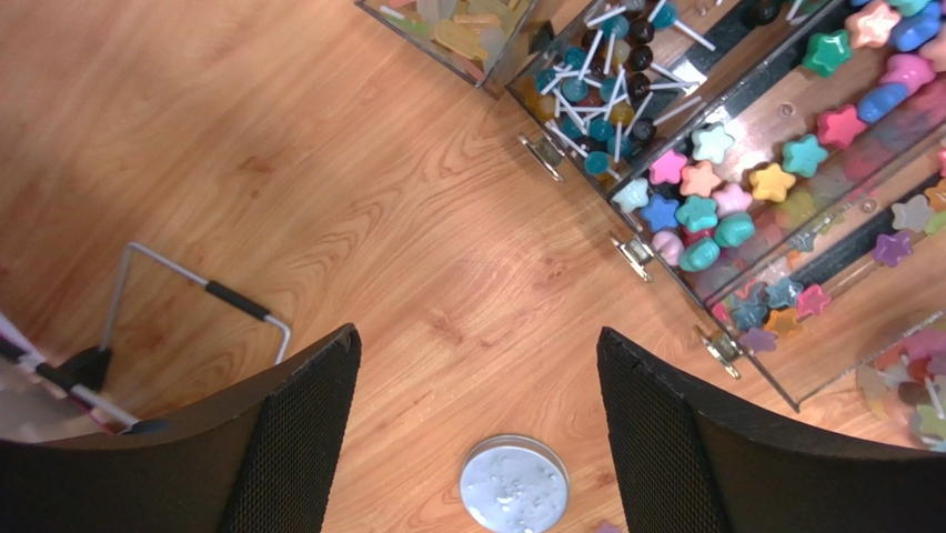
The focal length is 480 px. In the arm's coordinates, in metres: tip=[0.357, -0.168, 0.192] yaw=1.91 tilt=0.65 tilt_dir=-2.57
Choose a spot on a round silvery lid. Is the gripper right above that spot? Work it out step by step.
Round silvery lid: at (513, 478)
Spot straight below the gripper: (527, 231)
Gap right in the picture ≈ -0.003 m
Gap up in the picture ≈ -0.191 m
Picture right, in the arm's axes = (cos(yaw), sin(yaw)) = (cos(1.91), sin(1.91)) = (-0.333, 0.943)
Picture up, in the arm's axes = (-sin(yaw), cos(yaw)) = (-0.943, -0.333)
Move = gap right × picture right + gap up × picture up = -0.003 × (-0.333, 0.943) + (-0.191) × (-0.943, -0.333) = (0.181, 0.061) m
New position = tip + move = (0.357, -0.168) + (0.181, 0.061) = (0.538, -0.107) m
Length of the move = √(0.181² + 0.061²) = 0.191 m
Lined up (within 0.02 m)? 0.191 ≥ 0.02, so no
